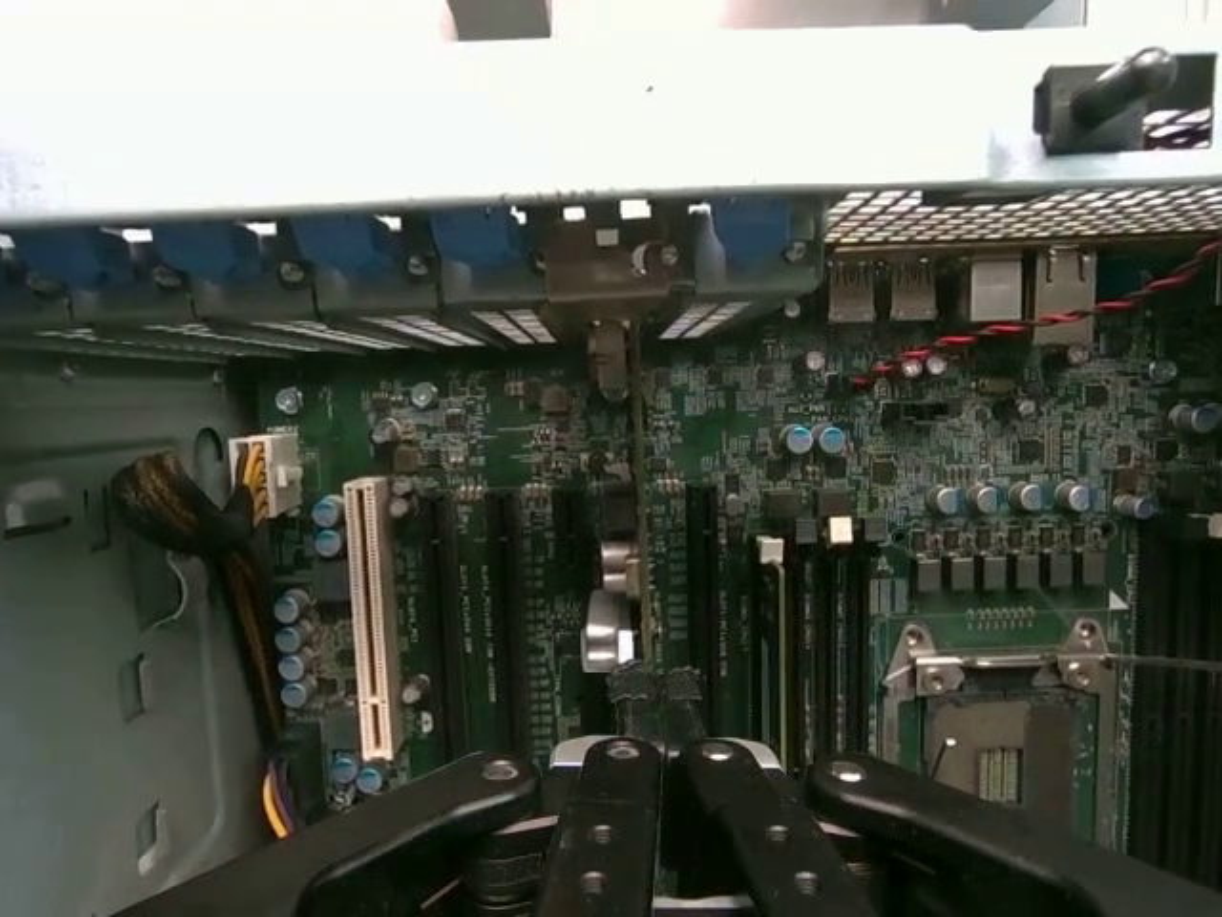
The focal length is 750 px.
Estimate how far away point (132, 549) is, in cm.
18.1
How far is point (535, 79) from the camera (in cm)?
7.9
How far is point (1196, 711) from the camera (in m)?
0.24
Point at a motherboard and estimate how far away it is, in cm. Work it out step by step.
Location: (808, 526)
Edge pixels: (297, 516), (1139, 557)
Apparent span = √((1139 - 297)² + (557 - 516)²) = 843 px
Physical span ≈ 26.7 cm
Depth = focal length · physical span / apparent span = 750 · 26.7 / 843 = 23.8 cm
